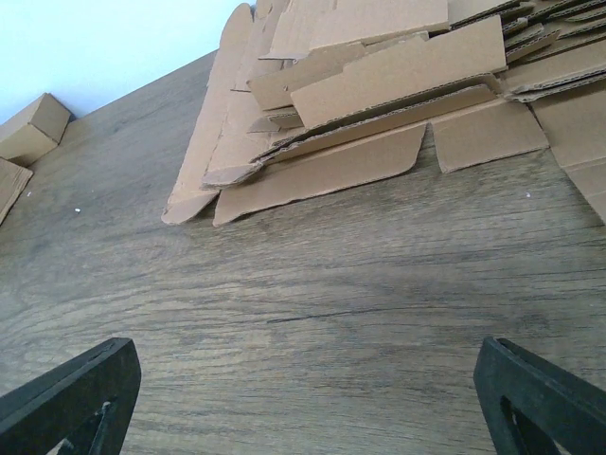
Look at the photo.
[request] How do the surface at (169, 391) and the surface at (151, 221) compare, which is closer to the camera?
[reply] The surface at (169, 391).
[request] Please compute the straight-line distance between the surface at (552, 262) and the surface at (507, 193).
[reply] About 4.5 cm.
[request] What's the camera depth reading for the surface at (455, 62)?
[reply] About 21.0 cm.
